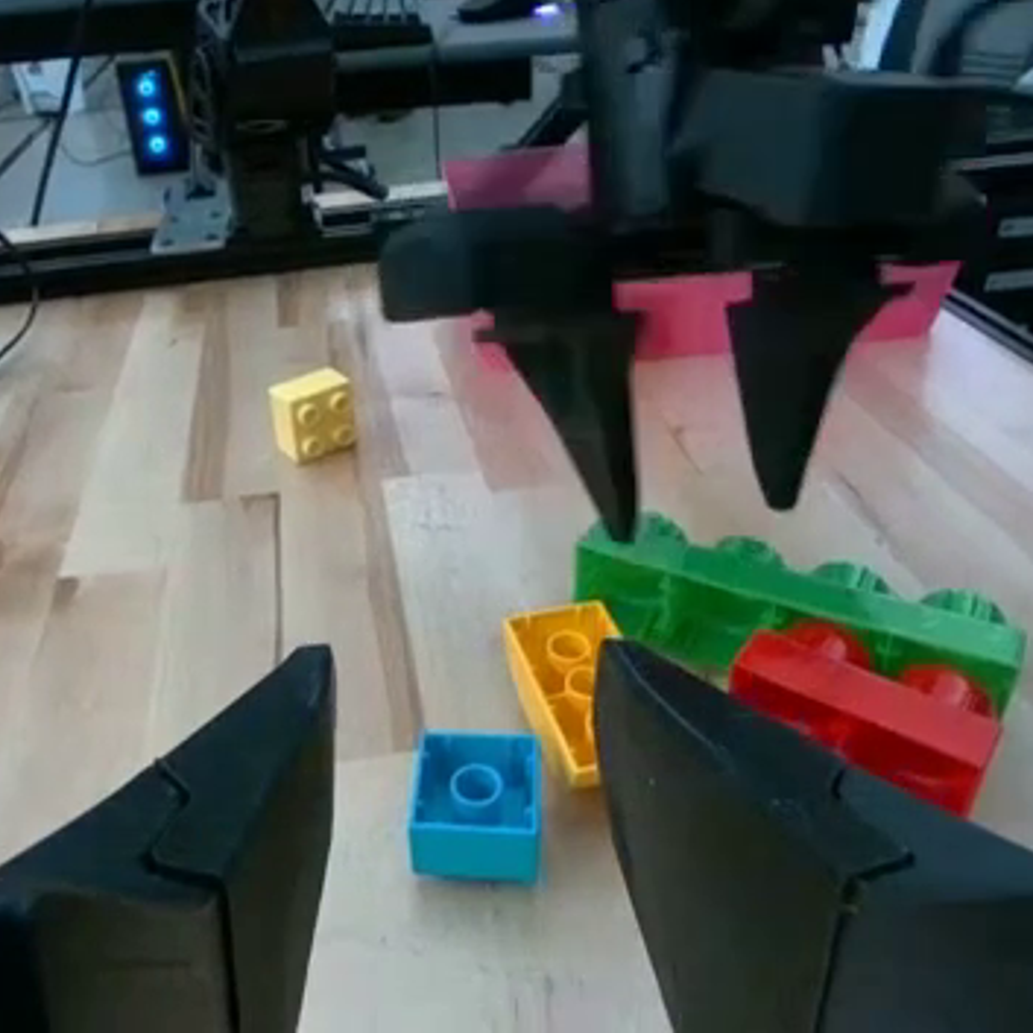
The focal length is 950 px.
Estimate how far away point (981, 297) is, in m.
0.690
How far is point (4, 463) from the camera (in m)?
0.448
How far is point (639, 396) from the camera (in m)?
0.453
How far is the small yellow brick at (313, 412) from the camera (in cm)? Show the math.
Actual size ≈ 3.8 cm
Opposite edges: (304, 375), (325, 458)
Size in pixels = sqrt((325 - 304)^2 + (458 - 375)^2) = 86 px
Depth = focal length * actual size / size in pixels = 950 * 3.8 / 86 = 42.0 cm
